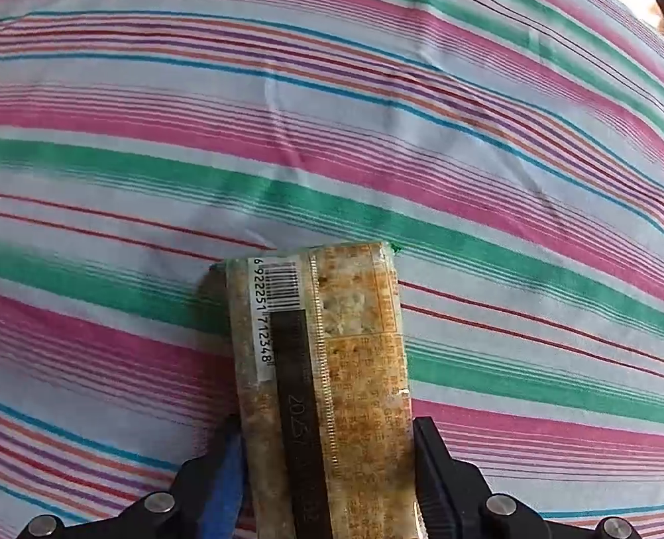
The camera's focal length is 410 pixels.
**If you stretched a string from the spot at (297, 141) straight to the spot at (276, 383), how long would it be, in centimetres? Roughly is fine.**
10 centimetres.

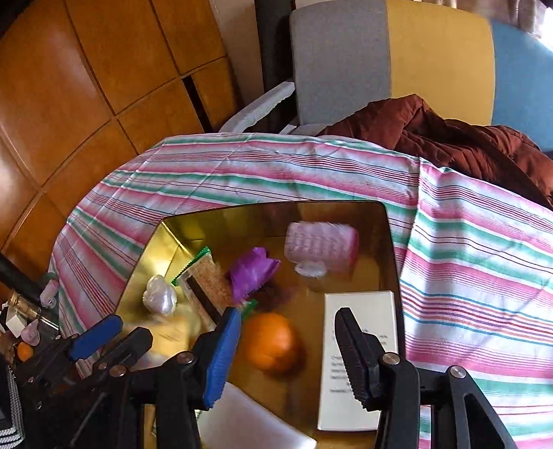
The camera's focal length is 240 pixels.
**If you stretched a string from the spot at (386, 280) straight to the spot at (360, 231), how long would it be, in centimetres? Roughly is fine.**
7 centimetres.

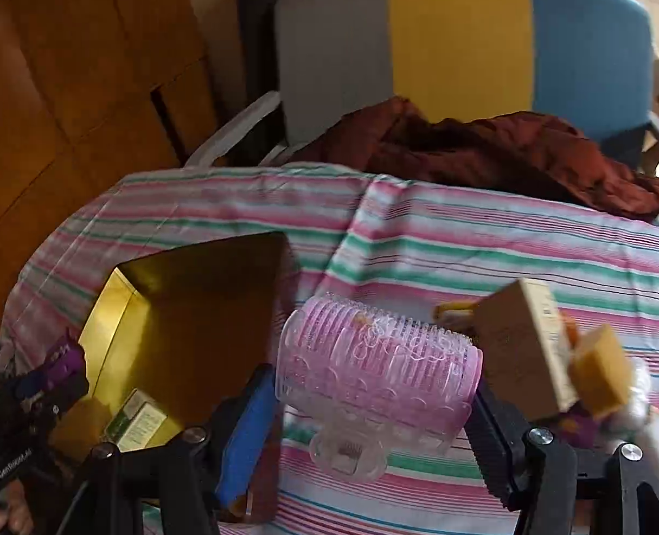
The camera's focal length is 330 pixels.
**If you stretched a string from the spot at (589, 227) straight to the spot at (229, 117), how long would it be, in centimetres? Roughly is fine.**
152 centimetres.

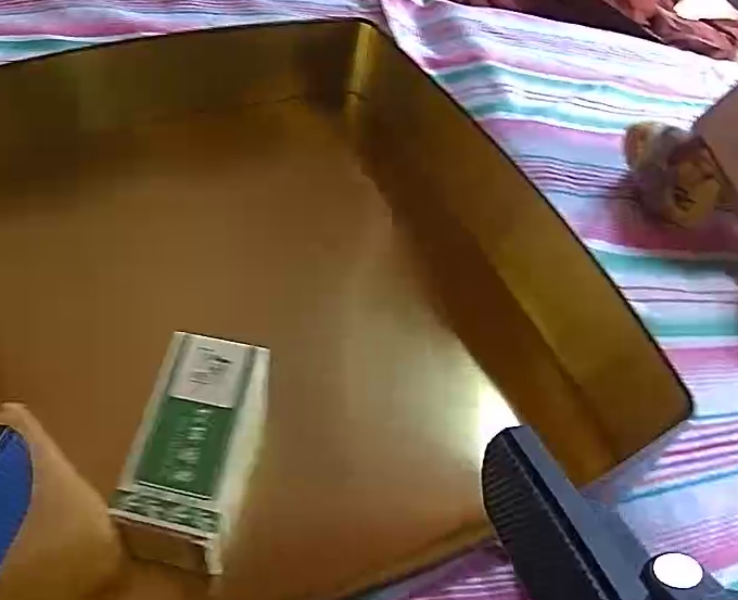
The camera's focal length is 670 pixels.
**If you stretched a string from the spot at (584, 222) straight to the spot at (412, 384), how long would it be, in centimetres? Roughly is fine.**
16 centimetres.

